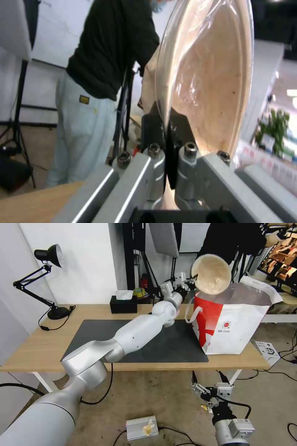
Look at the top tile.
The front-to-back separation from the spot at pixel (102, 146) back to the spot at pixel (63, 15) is 123.6 centimetres.
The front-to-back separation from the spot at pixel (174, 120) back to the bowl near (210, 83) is 5.9 centimetres.
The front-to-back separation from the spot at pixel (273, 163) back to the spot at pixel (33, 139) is 172.2 centimetres.
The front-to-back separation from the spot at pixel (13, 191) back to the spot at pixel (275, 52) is 292.6 centimetres.
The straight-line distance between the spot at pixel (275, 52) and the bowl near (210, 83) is 560.9 centimetres.
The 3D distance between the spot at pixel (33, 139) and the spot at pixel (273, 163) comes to 252.5 centimetres.
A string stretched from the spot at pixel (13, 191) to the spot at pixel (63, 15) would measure 176.3 centimetres.
